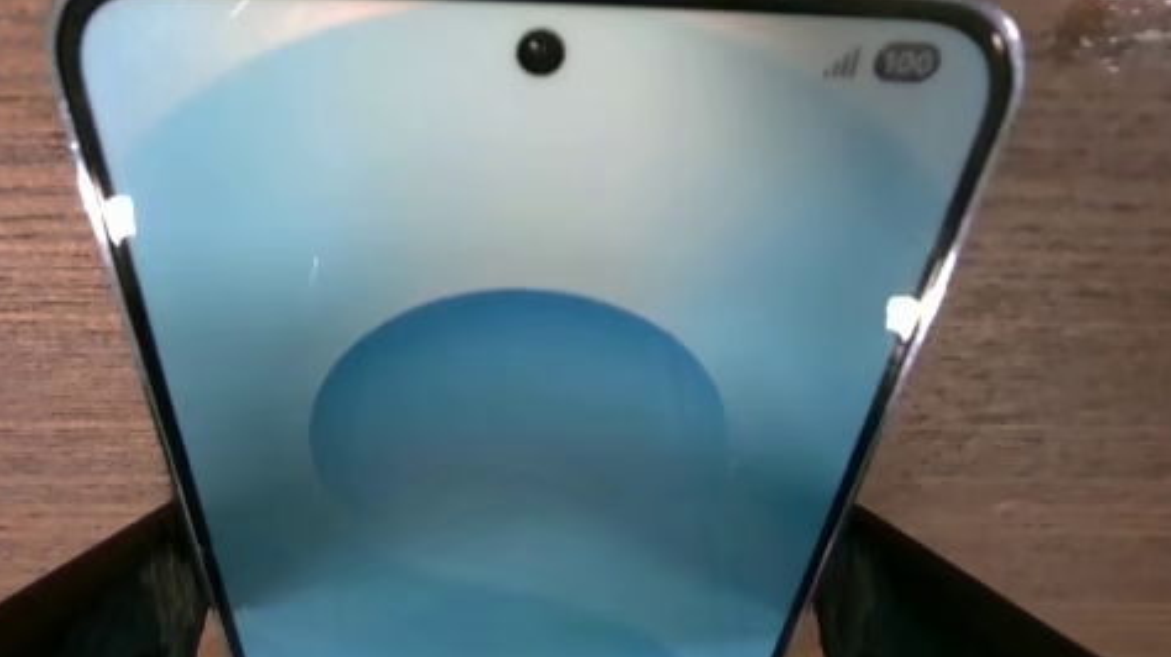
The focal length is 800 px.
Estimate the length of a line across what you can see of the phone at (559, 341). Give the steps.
Actual size ≈ 7.0 cm
Opposite edges: (130, 322), (912, 357)
Size in the image = √((912 − 130)² + (357 − 322)²) = 783 px
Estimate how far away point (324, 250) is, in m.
0.066
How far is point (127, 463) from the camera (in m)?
0.090
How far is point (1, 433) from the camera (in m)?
0.087
